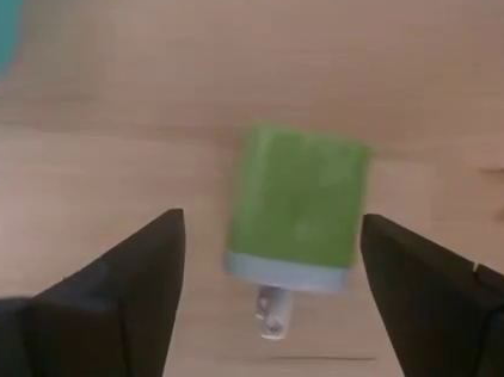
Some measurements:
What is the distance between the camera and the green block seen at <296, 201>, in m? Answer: Around 0.10 m
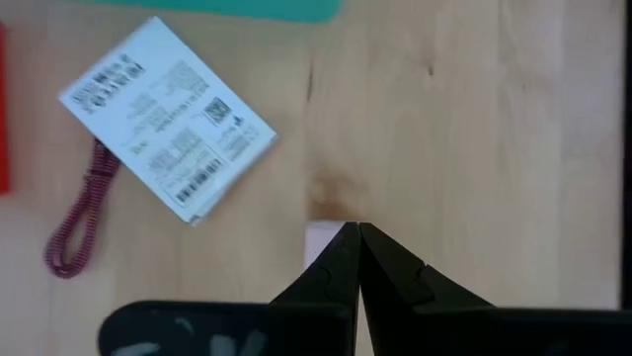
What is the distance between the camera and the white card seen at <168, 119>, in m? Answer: Around 0.21 m
